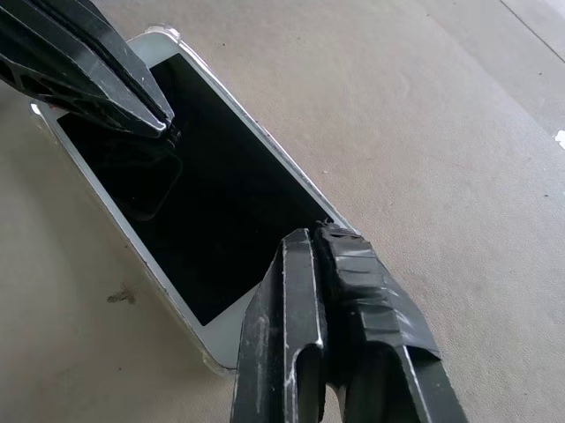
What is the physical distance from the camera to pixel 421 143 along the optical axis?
13.0 centimetres

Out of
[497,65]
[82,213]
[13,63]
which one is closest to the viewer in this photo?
[13,63]

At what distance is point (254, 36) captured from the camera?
0.468 ft

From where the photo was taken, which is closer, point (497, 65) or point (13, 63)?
point (13, 63)

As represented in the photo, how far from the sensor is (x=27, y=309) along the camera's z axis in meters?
0.102

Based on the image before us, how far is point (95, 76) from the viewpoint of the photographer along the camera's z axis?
0.096m

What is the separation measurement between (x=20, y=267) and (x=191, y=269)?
54 millimetres

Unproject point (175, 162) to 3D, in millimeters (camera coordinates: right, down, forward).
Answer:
(-33, -16, 113)

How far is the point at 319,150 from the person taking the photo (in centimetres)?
12.6

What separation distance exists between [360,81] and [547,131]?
0.076m

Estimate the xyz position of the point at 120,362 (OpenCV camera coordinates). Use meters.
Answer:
(-0.045, 0.043, 0.099)

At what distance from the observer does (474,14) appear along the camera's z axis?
155mm

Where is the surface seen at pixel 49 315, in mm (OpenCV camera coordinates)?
(-68, 31, 102)

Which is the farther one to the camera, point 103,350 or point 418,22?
point 418,22

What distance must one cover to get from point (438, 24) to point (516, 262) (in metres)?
0.106

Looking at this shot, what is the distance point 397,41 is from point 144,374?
0.155 m

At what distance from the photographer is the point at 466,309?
11.1 cm

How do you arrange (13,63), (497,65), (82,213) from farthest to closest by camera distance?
(497,65) → (82,213) → (13,63)

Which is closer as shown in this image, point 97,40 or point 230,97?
point 97,40

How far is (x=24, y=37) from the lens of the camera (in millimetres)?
90

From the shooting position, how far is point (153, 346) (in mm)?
100

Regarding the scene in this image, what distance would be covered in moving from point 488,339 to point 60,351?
0.129 metres
